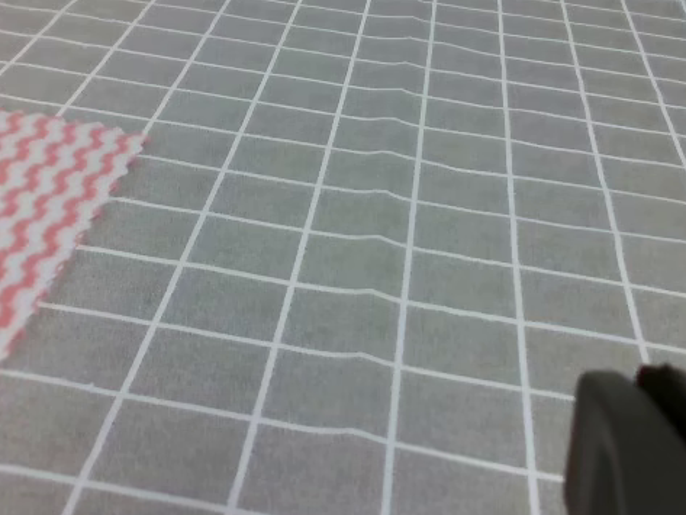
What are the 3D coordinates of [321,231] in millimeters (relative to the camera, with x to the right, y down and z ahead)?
(-10, -12, 404)

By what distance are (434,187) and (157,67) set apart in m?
0.187

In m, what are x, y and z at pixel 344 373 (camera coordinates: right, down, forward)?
(0.001, 0.043, 0.331)

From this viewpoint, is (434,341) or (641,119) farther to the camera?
(641,119)

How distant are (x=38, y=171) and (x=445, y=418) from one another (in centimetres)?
22.6

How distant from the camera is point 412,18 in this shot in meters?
0.631

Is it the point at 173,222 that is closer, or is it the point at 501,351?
the point at 501,351

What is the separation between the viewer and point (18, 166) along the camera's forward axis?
0.414m

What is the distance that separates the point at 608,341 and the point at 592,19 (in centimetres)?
37.8

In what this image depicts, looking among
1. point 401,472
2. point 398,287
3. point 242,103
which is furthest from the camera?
point 242,103

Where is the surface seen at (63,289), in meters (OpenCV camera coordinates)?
(-0.112, 0.013, 0.347)

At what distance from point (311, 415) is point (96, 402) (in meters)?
0.075

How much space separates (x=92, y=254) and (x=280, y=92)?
0.614ft

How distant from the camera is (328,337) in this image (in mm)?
345

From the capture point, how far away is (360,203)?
0.427 m

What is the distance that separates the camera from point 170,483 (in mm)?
279

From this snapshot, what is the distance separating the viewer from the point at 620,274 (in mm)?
406

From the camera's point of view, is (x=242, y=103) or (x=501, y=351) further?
(x=242, y=103)

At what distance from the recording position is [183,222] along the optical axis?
0.395 meters

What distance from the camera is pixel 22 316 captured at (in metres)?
0.331

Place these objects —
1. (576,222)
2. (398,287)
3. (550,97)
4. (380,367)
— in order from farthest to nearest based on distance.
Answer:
1. (550,97)
2. (576,222)
3. (398,287)
4. (380,367)

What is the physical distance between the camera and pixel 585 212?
0.447 m

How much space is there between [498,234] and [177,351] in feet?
0.558
